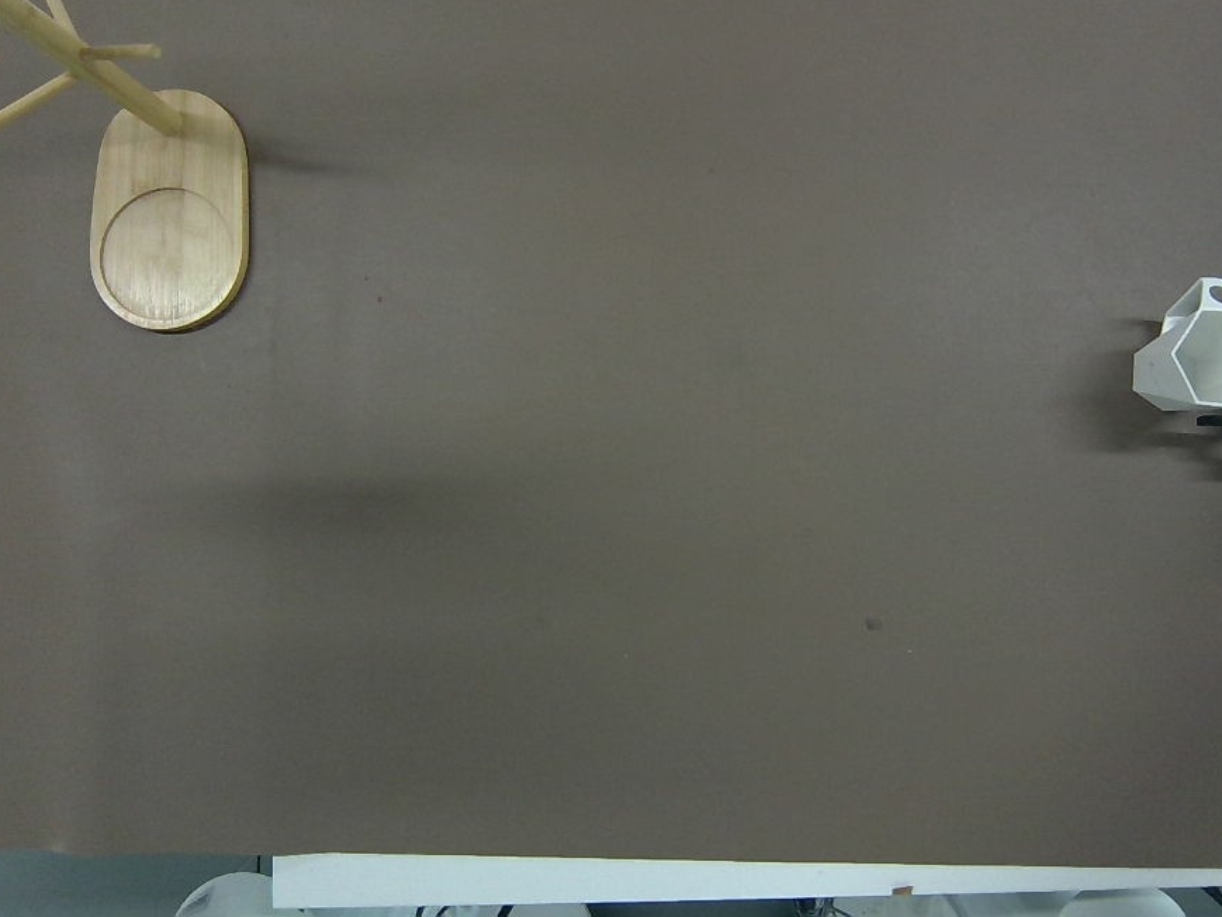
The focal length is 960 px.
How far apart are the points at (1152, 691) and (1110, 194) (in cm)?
44.4
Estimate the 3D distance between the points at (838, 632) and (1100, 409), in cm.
30.5
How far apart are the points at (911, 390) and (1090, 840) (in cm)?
41.3
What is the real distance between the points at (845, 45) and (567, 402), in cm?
41.6
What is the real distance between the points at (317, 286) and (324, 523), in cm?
21.2
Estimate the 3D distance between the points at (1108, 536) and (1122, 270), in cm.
23.9
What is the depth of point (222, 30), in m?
0.880
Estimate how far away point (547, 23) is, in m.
0.881
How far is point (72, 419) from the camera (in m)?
0.846
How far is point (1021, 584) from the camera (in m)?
0.841
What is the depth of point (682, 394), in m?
0.853
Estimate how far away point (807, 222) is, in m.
0.869
